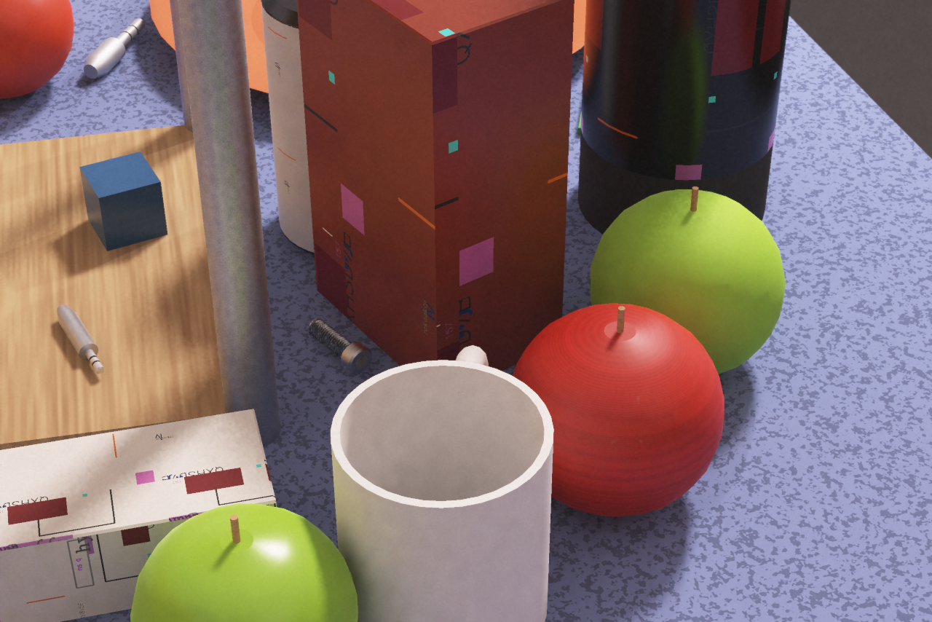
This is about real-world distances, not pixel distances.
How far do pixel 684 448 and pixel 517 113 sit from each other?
0.457 ft

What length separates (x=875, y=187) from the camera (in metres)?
0.822

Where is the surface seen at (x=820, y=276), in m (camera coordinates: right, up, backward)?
(0.158, 0.015, -0.765)

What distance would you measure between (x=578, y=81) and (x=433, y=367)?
353 millimetres

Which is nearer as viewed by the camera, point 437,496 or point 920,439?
point 437,496

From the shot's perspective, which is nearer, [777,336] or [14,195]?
[777,336]

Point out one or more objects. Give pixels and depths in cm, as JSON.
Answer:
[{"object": "block", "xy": [124, 200], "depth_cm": 75.3}, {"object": "plug", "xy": [79, 336], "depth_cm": 70.2}]

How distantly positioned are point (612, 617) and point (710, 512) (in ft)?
0.218

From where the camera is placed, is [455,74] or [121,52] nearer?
[455,74]

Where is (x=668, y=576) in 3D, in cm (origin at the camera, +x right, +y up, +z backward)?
(7.3, -9.5, -62.0)

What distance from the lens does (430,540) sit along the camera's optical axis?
541 millimetres

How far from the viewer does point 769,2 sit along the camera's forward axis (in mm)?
715

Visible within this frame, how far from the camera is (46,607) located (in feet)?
1.957

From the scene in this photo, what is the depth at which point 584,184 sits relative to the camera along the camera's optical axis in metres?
0.794

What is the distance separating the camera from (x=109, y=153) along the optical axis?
0.829m

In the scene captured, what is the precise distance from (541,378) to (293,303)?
0.570ft

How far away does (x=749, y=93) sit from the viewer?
737 mm

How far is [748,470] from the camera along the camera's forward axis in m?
0.664
